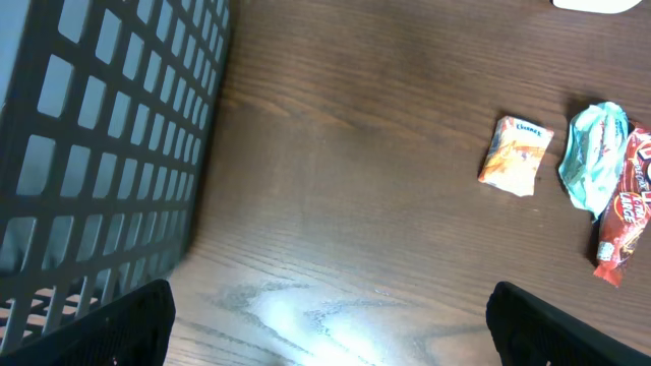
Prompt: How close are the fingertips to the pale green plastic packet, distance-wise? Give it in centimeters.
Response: The pale green plastic packet lies roughly 35.7 cm from the fingertips.

